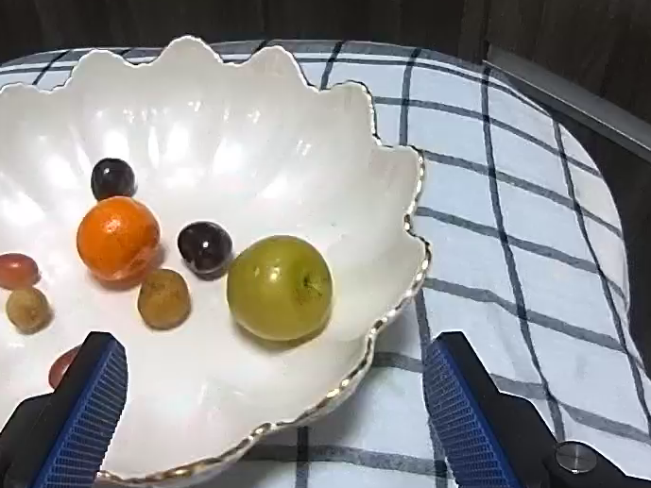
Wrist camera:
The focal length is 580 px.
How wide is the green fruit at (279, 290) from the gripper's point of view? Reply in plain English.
About 4.7 centimetres.
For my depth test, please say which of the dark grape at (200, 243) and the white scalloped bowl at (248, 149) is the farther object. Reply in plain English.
the white scalloped bowl
